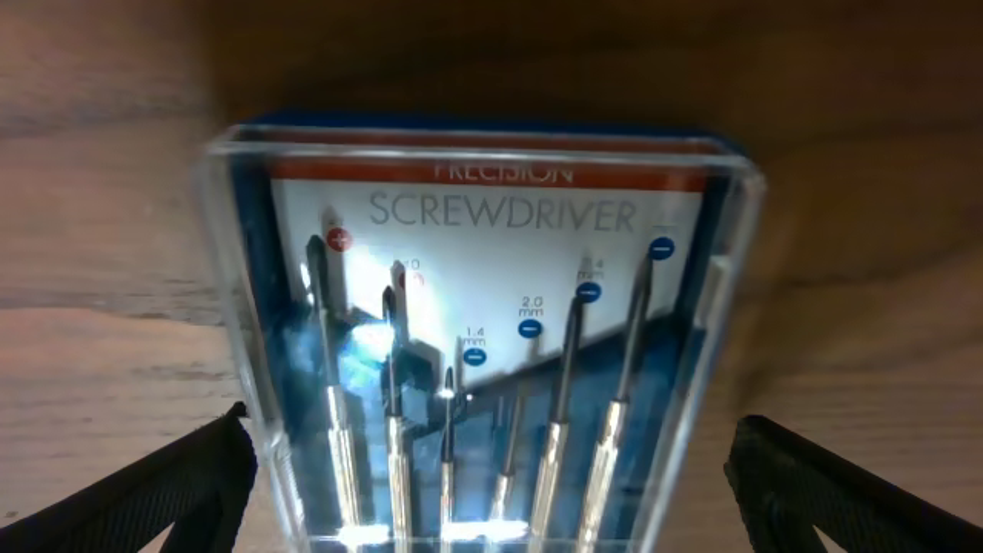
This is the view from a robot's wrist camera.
Tell me whether the screwdriver at x=612, y=430 is above or below the gripper axis in the wrist view, and how far. Report lengths in centimetres.

0.5 cm up.

How big is the sideways gap from the hand to the screwdriver at x=612, y=430, and which way, in centimetres?

2.4 cm right.

